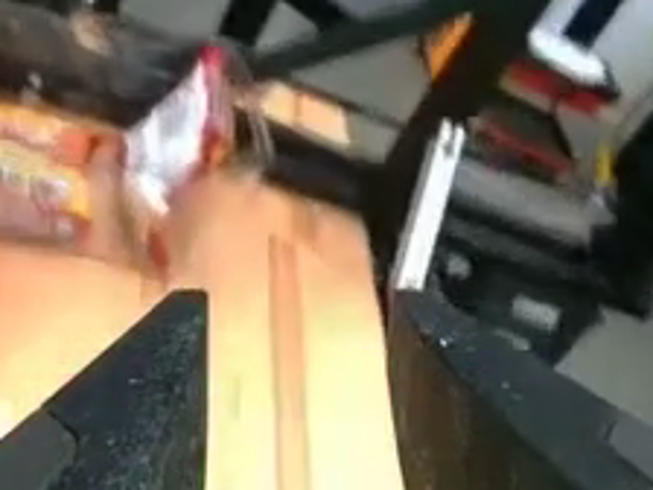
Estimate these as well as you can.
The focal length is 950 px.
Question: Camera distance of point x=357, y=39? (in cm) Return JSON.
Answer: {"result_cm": 72.3}

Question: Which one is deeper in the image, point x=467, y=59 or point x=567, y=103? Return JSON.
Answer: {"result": "point x=567, y=103"}

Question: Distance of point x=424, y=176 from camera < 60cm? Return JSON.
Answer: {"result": false}

